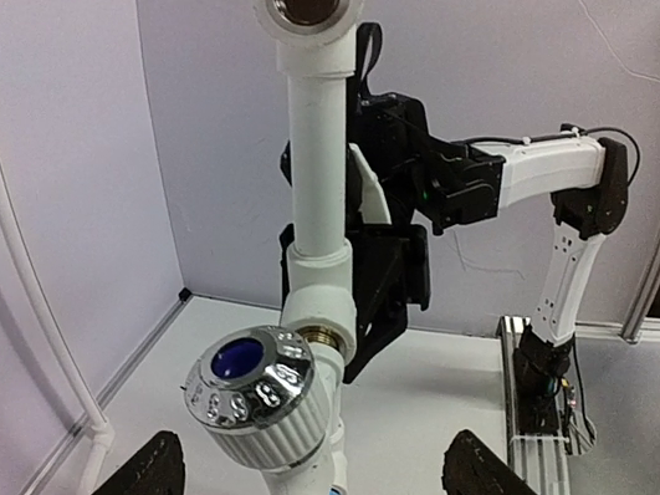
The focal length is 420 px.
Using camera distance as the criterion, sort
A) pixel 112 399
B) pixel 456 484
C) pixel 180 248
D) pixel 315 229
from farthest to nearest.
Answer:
pixel 180 248 > pixel 112 399 > pixel 315 229 > pixel 456 484

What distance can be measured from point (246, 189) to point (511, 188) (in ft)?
1.880

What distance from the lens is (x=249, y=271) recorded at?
935 millimetres

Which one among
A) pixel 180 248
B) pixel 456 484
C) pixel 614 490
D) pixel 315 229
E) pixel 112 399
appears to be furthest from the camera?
pixel 180 248

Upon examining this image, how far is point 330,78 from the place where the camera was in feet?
0.523

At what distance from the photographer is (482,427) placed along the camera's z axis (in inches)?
25.11

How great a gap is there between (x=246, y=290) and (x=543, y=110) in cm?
72.5

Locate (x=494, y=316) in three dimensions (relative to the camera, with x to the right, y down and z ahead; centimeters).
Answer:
(34.6, 14.6, 84.2)

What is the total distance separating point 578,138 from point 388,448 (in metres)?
0.521

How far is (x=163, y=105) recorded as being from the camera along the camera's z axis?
2.567ft

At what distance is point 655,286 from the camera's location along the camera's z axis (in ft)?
2.263

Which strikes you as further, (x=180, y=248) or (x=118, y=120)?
(x=180, y=248)

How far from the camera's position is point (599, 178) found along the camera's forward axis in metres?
0.425

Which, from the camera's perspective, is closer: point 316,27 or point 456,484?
point 456,484

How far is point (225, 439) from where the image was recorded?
101mm

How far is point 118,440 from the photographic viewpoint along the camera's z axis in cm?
61.5

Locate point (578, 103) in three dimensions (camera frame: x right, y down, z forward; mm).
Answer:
(415, -235, 593)

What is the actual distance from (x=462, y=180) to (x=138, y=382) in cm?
69.9

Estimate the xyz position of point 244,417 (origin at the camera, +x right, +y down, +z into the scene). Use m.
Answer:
(-0.021, 0.042, 0.098)

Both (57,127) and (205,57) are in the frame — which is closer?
(57,127)

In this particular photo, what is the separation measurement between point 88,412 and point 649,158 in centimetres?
104.1

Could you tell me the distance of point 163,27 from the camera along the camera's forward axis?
2.283 feet

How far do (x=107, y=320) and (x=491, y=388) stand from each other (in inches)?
29.11
